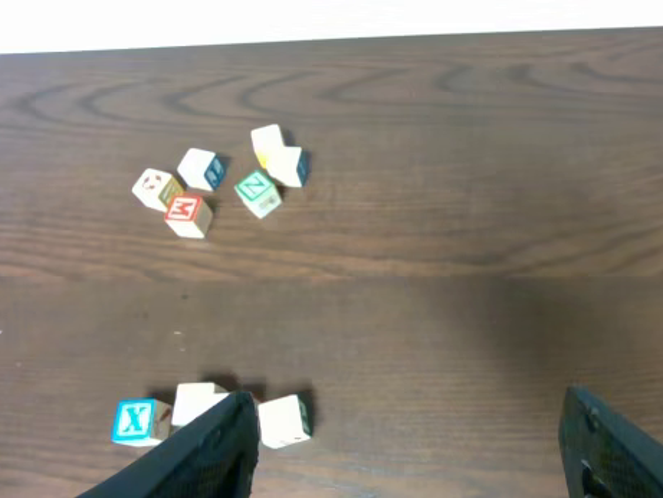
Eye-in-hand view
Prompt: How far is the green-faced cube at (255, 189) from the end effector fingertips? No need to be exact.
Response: 40 centimetres

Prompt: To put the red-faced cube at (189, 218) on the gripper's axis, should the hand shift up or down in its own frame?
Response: down

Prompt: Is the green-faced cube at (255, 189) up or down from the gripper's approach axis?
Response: down

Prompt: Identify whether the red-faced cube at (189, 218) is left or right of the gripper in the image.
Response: left

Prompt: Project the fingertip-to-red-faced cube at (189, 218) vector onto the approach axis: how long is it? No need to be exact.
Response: 35 centimetres

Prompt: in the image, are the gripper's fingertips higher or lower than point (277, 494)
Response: higher

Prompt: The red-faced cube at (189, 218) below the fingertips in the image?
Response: no

